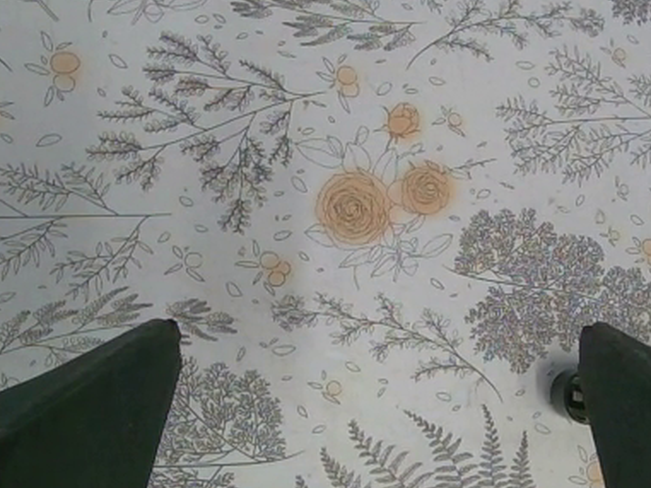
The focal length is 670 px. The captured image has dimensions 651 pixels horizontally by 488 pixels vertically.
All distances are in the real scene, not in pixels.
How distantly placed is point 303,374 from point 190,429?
0.06 metres

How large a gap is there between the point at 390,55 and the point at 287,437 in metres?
0.21

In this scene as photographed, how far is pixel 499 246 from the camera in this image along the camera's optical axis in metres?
0.36

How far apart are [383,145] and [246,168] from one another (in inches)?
2.87

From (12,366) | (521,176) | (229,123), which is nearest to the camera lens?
(12,366)

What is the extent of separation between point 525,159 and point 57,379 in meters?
0.31

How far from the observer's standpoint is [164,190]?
33.4cm

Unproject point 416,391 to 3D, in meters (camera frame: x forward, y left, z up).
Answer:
(0.342, -0.047, -0.077)

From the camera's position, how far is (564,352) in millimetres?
357

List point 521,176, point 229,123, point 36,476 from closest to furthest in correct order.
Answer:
point 36,476 < point 229,123 < point 521,176

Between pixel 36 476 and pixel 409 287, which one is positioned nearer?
pixel 36 476

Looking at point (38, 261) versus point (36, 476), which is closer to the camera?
point (36, 476)

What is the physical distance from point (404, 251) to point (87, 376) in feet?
0.83

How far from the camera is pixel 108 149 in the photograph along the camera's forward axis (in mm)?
332

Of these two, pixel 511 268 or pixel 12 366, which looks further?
pixel 511 268

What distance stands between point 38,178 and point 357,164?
0.506 feet

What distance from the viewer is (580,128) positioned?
1.228 feet

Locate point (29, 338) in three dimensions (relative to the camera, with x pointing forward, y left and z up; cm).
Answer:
(31.7, 13.5, -4.4)

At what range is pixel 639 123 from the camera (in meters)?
0.38

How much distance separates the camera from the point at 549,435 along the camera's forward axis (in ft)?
1.15

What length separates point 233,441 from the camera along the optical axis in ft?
1.07

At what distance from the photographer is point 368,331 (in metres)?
0.34

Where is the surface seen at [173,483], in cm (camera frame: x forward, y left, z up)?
(32.0, 7.1, -11.3)
